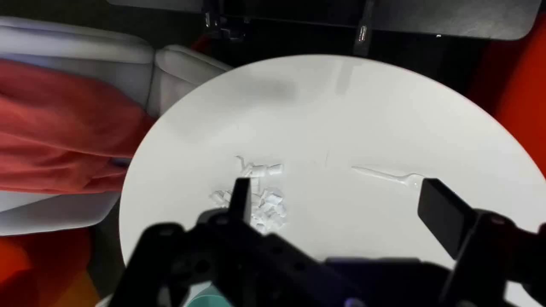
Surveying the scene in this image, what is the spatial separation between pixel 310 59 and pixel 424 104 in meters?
0.20

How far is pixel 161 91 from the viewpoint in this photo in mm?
873

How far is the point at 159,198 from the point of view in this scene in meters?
0.68

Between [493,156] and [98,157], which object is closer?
[493,156]

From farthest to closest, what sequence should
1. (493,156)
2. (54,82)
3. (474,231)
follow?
1. (54,82)
2. (493,156)
3. (474,231)

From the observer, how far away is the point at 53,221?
815mm

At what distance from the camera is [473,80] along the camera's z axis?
3.391 ft

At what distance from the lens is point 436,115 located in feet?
1.68

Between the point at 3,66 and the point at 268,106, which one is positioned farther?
the point at 3,66

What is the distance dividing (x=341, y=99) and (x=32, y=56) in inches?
26.08

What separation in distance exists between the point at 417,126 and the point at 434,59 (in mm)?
732

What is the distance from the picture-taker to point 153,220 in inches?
27.68

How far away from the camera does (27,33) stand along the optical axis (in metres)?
0.64

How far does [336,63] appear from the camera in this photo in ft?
1.69

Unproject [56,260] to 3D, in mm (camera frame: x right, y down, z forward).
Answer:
(-897, 435, 1291)

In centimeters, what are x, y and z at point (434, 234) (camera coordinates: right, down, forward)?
(7.4, 3.7, 14.5)

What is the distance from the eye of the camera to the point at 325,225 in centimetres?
61.4

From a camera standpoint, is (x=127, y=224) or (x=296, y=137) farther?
(x=127, y=224)

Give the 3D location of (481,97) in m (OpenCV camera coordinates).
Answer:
(0.626, -0.173, 0.947)

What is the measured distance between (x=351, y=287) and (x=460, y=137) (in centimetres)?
52.9

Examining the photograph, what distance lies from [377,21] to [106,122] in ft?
2.16

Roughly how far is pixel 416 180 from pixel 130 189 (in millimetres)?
584

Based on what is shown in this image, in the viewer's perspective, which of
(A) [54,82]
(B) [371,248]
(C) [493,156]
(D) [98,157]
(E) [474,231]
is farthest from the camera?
(D) [98,157]
